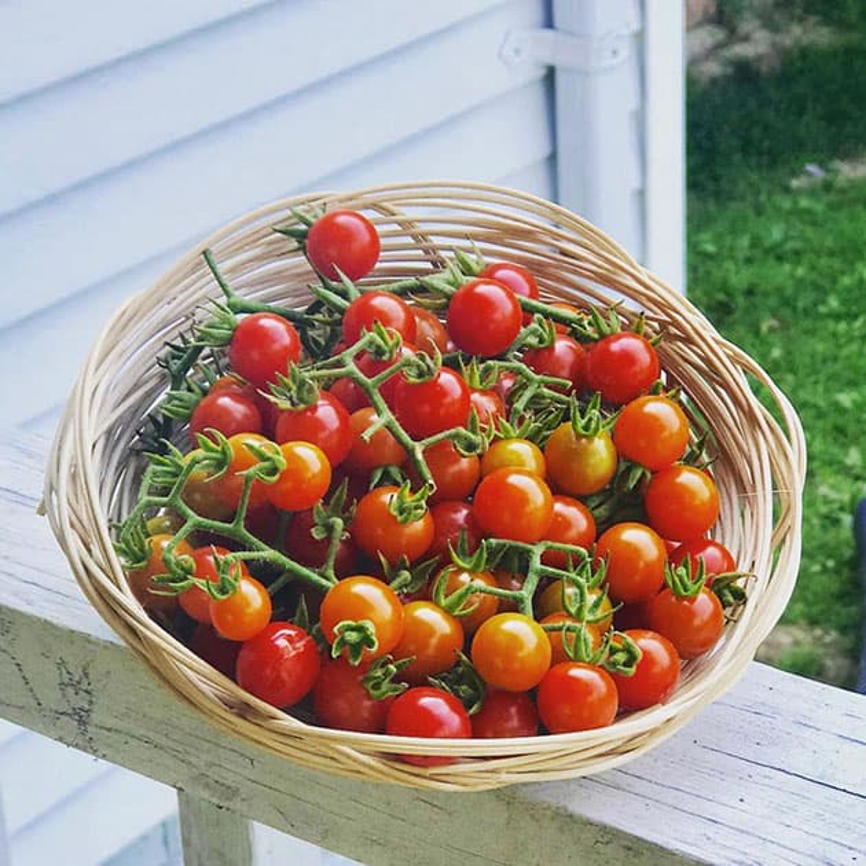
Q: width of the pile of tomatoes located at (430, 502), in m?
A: Looks like 0.178 meters.
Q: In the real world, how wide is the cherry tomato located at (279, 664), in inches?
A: About 0.9 inches.
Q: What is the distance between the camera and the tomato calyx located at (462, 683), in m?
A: It's about 0.645 meters away.
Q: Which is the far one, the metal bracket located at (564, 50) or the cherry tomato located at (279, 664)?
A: The farther one is the metal bracket.
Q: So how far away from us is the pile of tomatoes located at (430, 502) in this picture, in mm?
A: About 696 millimeters from the camera.
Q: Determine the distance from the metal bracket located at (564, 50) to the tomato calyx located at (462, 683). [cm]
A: Approximately 80.0 centimeters.
